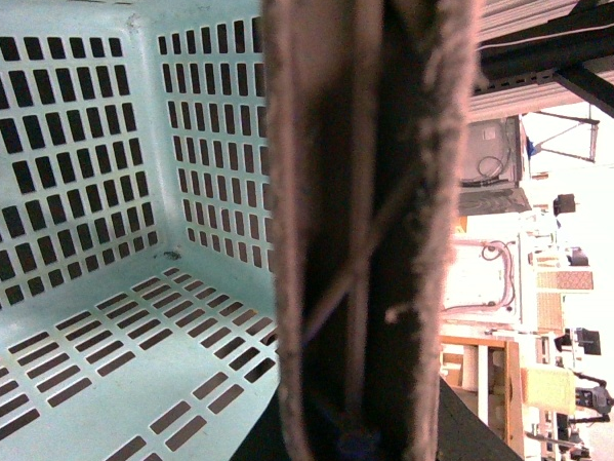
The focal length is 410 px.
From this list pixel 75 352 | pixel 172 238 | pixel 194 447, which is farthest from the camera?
pixel 172 238

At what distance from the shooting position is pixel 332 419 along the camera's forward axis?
6.1 centimetres

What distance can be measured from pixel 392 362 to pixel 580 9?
2.833ft

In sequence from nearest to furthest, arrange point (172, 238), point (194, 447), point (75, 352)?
point (194, 447) → point (75, 352) → point (172, 238)

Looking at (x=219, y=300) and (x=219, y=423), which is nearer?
(x=219, y=423)

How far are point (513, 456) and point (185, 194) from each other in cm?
16.5

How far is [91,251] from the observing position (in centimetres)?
17.3

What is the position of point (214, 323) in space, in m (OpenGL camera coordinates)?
(-0.037, -0.038, -0.165)

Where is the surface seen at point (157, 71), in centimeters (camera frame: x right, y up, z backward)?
(-6.3, 6.7, -17.2)

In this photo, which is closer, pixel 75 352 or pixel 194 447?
pixel 194 447

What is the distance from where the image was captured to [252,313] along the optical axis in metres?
0.170

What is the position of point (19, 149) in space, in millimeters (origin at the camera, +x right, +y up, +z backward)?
(-102, 29, -146)

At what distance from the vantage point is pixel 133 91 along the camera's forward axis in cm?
17.2

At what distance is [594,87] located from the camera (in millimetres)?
669

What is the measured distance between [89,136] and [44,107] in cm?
1.8

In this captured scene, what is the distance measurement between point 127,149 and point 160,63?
3.9 cm

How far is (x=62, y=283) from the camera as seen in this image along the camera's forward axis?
0.167 meters

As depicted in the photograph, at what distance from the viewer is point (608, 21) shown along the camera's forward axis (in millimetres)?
646

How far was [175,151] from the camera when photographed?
184 mm

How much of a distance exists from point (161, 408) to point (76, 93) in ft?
0.392

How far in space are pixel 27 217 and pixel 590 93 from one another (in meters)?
0.806

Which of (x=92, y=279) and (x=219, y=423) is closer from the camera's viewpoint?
(x=219, y=423)

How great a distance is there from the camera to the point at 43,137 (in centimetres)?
15.0
